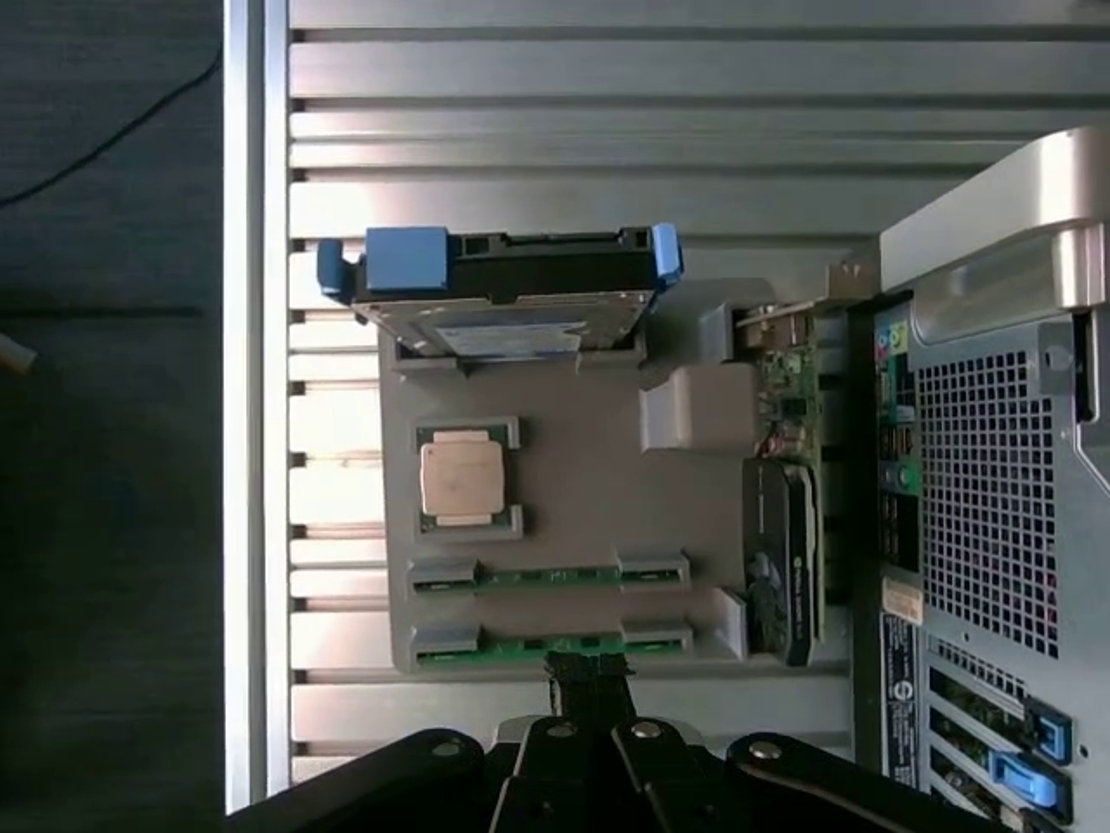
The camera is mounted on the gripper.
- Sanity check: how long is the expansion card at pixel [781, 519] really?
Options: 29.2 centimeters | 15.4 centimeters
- 15.4 centimeters
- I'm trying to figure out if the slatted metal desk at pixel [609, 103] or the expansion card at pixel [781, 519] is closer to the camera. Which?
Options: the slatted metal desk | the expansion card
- the expansion card
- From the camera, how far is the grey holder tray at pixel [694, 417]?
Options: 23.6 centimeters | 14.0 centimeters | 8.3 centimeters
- 23.6 centimeters
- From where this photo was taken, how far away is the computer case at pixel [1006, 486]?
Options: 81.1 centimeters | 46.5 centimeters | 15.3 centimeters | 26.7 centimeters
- 26.7 centimeters
